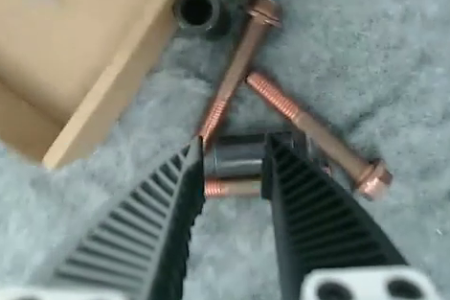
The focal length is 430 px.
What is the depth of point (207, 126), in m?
0.200
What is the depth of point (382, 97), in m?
0.196
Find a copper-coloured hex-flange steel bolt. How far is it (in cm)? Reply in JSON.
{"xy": [371, 178], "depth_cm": 18.5}
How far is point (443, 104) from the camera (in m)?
0.192
